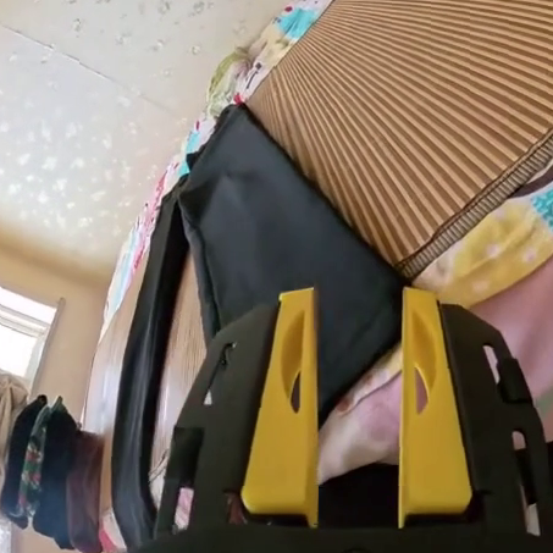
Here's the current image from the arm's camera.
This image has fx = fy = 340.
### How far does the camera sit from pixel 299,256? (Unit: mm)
Pixel 299,256 sits about 305 mm away.

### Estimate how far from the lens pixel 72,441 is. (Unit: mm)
About 783 mm from the camera.

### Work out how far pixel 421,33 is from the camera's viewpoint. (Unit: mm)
Approximately 314 mm.

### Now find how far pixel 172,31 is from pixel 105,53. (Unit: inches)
Around 14 in, point to point.

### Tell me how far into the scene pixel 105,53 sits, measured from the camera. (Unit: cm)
That's 142 cm.

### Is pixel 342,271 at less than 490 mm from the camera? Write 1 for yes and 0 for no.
1

